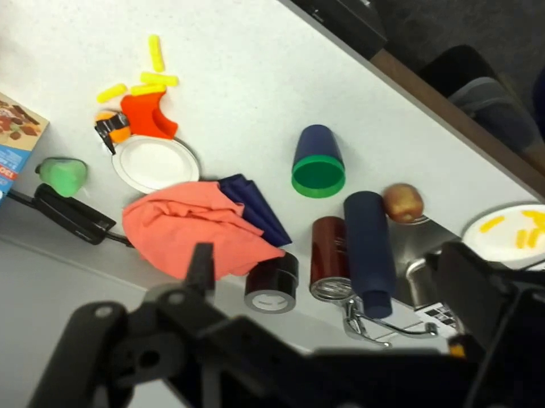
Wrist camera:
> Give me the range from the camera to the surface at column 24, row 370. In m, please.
Looks like 0.678 meters.
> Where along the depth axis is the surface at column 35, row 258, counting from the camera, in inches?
Around 30.5 inches.
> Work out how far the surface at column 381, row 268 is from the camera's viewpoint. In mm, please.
657 millimeters.
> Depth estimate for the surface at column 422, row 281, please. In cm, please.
About 87.6 centimeters from the camera.
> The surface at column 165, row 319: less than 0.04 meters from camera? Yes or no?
no
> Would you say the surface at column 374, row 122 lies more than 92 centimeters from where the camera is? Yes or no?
no
